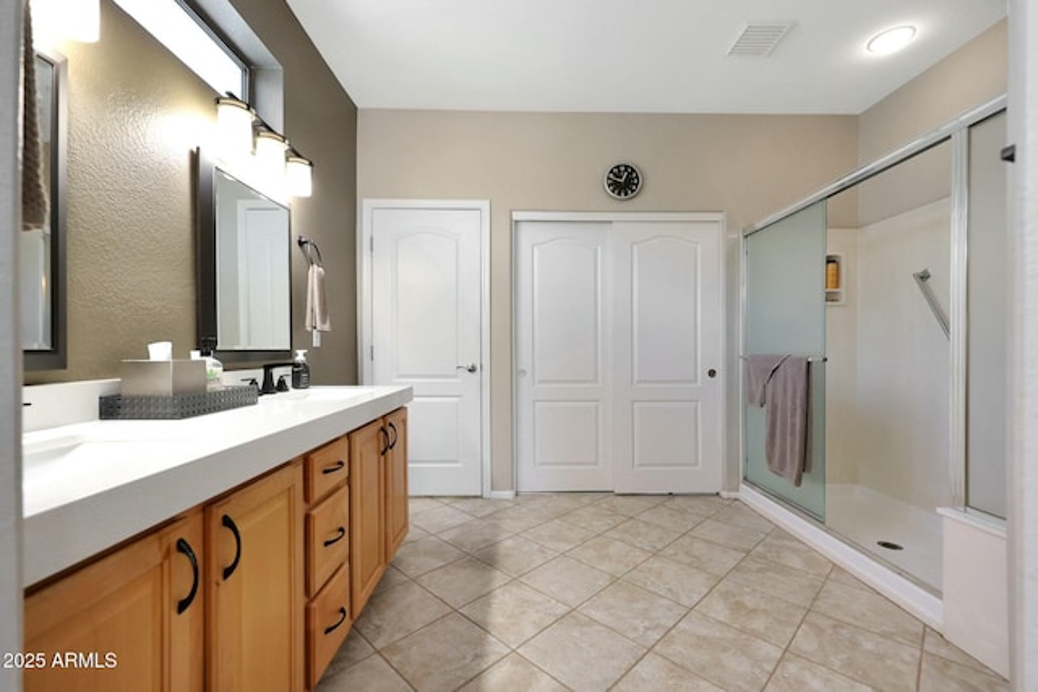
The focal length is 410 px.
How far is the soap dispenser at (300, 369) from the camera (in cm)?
191.7
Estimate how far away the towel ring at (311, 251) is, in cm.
213.3
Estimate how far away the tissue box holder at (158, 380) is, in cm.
109.3
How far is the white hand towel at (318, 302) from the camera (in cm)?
204.1
